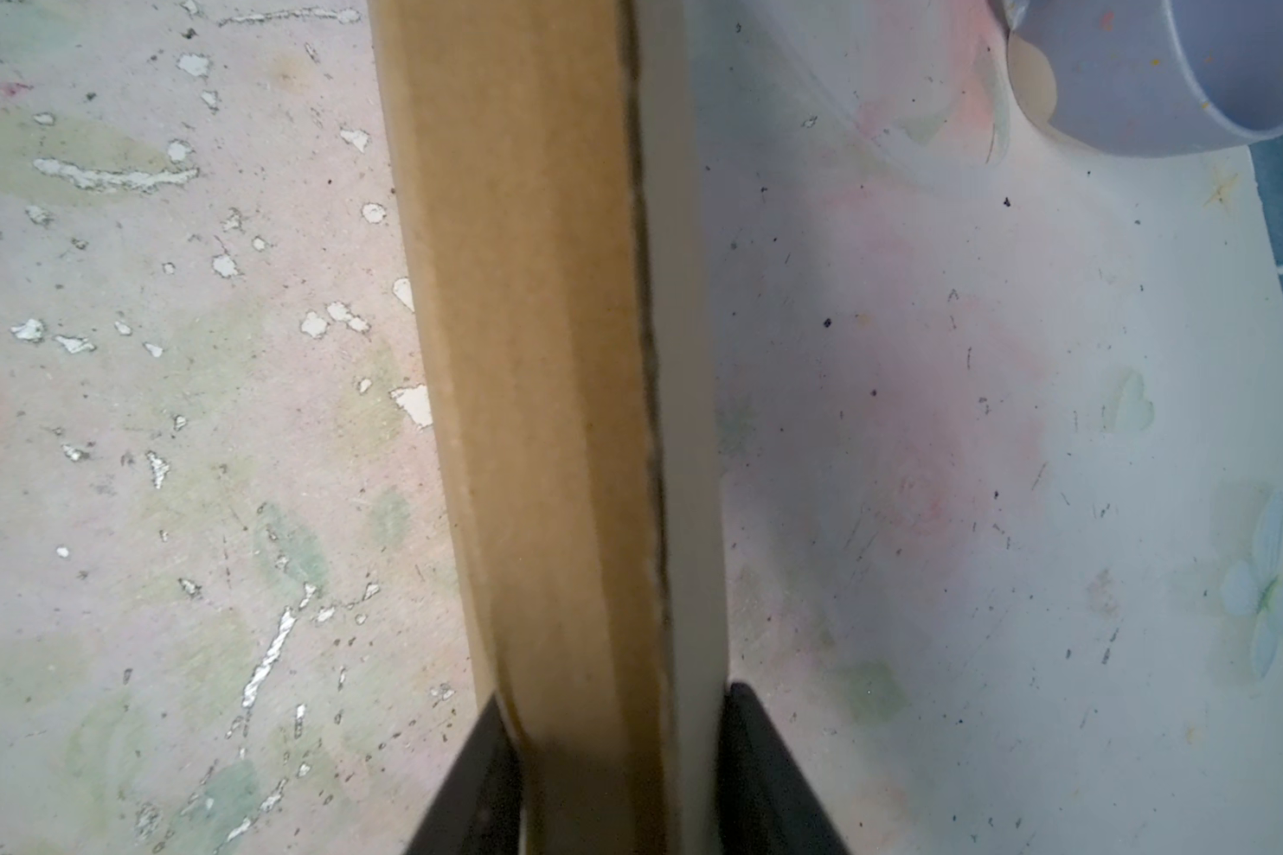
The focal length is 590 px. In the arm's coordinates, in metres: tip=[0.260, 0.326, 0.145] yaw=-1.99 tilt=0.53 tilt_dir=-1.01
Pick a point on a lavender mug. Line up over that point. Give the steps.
Lavender mug: pixel (1168, 16)
Going straight down, the gripper lands at: (608, 715)
Offset right in the picture ≈ 0.229 m
Offset up in the picture ≈ 0.169 m
Picture right, in the arm's axes = (cos(yaw), sin(yaw)) = (cos(-1.99), sin(-1.99)) = (-0.407, -0.913)
Picture up, in the arm's axes = (-sin(yaw), cos(yaw)) = (0.913, -0.407)
Move = offset right × picture right + offset up × picture up = 0.229 × (-0.407, -0.913) + 0.169 × (0.913, -0.407) = (0.061, -0.278) m
Target = tip + move = (0.260, 0.326) + (0.061, -0.278) = (0.321, 0.048) m
Length of the move = √(0.061² + (-0.278)²) = 0.285 m
Already lined up (within 0.02 m)? 0.285 ≥ 0.02, so no
